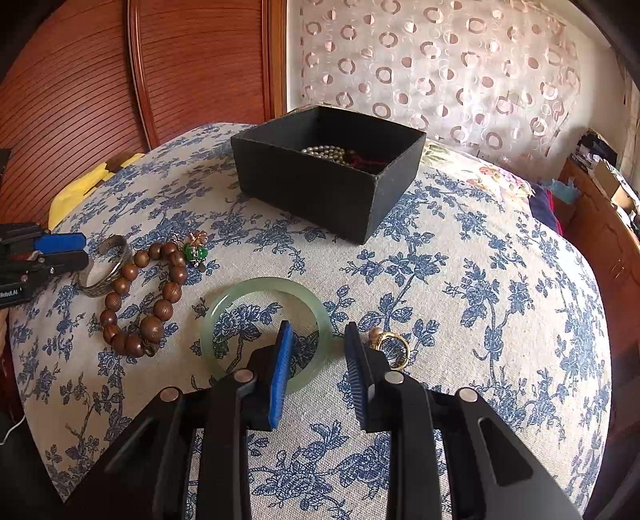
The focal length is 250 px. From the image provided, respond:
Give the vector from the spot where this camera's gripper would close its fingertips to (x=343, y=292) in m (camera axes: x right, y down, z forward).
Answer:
(0.014, -0.023, 0.019)

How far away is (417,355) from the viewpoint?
0.400 ft

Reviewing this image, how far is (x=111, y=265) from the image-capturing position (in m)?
0.157

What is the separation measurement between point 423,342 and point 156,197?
0.917 ft

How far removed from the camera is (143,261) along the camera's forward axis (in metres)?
0.151

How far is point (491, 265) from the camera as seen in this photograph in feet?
0.539

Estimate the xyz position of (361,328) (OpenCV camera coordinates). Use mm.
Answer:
(24, 32, 133)

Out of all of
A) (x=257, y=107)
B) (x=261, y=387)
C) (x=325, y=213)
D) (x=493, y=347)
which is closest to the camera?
(x=261, y=387)

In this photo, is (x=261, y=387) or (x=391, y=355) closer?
(x=261, y=387)

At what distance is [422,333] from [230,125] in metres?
0.426

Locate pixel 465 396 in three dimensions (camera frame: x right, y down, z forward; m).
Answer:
(0.049, 0.042, 0.064)

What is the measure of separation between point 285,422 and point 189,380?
56 mm

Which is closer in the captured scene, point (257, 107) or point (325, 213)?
point (325, 213)

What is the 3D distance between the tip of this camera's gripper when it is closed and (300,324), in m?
0.014

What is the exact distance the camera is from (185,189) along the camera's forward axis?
22.5 cm

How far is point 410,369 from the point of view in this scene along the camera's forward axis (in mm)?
117

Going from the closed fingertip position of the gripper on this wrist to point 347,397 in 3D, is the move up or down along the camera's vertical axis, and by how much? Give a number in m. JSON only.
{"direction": "down", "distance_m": 0.026}

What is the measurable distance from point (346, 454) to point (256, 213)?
0.589ft

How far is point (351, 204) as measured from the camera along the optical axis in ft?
0.496

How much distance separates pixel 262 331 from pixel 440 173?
0.260 m

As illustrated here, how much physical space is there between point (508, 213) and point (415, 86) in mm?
1833

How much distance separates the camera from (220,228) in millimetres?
184

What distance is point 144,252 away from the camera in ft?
0.498

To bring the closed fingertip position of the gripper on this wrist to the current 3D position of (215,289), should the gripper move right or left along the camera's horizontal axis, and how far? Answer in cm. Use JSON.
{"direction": "left", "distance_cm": 6.6}

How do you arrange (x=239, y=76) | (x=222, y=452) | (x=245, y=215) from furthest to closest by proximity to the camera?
(x=239, y=76) → (x=245, y=215) → (x=222, y=452)

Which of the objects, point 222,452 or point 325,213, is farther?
point 325,213

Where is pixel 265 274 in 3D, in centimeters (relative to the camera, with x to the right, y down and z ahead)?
(-3.4, 0.3, 15.6)
